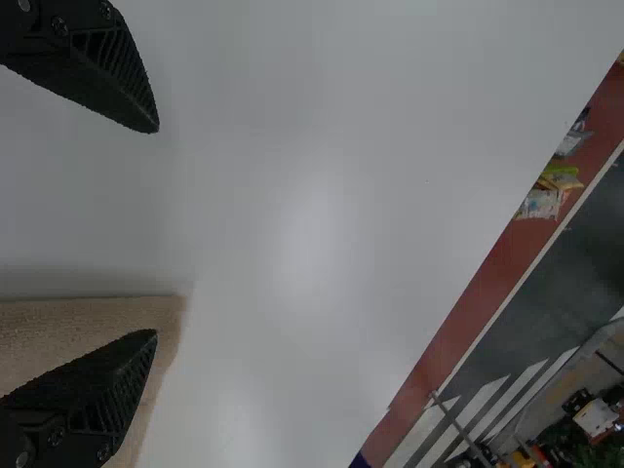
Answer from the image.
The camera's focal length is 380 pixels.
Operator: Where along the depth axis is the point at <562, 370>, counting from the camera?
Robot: 574.1 centimeters or so.
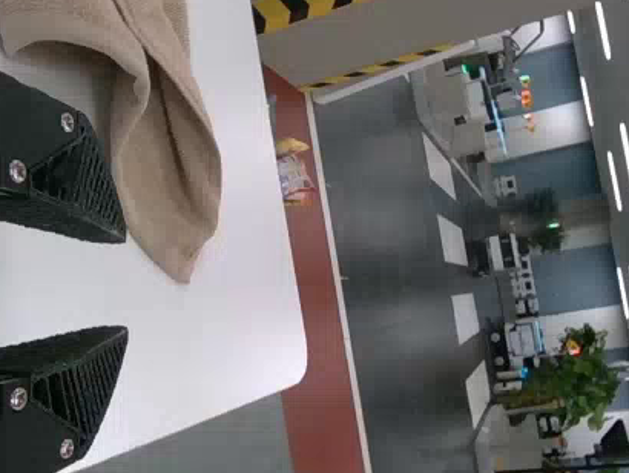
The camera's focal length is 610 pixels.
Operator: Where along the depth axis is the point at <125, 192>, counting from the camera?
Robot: 38.3 centimeters or so.
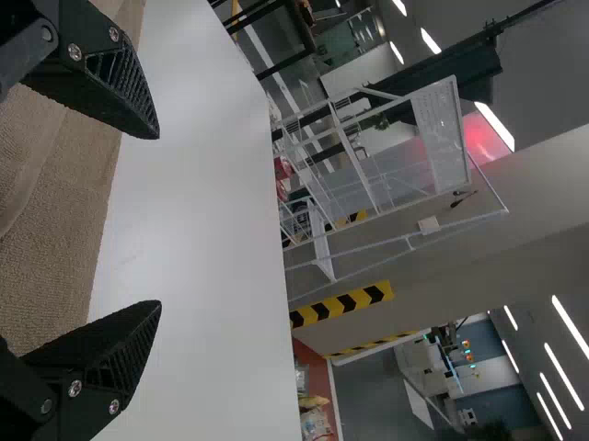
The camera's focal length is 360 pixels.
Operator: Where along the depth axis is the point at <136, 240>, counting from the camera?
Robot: 37.0 centimeters or so.
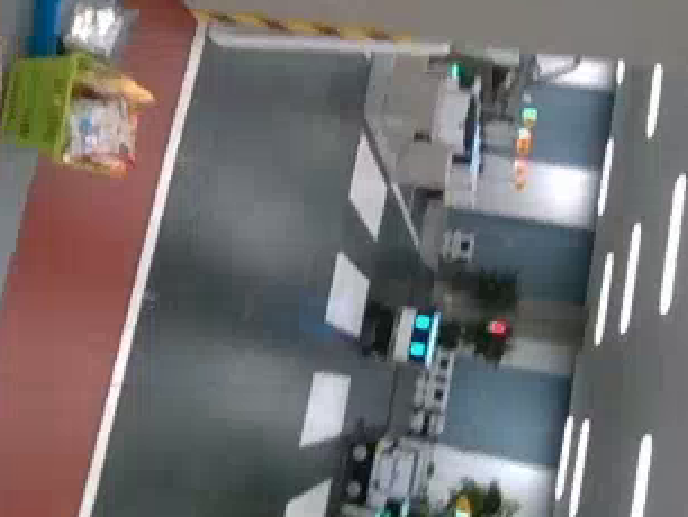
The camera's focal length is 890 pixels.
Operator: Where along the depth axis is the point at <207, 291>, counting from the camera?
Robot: 385.1 centimeters or so.
